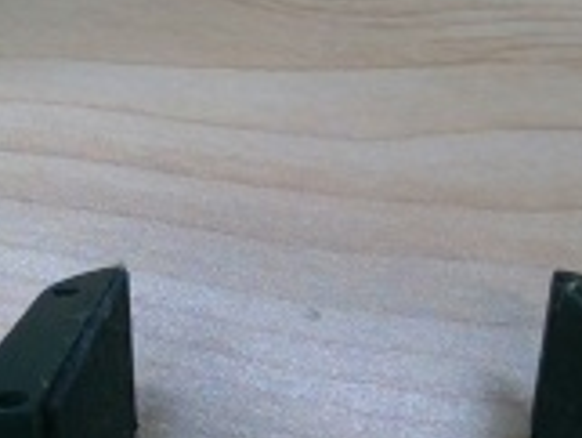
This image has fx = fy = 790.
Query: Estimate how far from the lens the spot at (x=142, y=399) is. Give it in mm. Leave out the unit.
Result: 108
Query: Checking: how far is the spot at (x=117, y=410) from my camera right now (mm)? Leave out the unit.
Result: 85
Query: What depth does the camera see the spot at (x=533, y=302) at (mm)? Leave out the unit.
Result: 119
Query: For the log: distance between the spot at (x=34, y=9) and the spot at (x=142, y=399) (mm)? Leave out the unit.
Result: 83
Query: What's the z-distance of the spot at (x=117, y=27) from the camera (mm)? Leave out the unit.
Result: 149
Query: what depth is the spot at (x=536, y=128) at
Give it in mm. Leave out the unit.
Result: 138
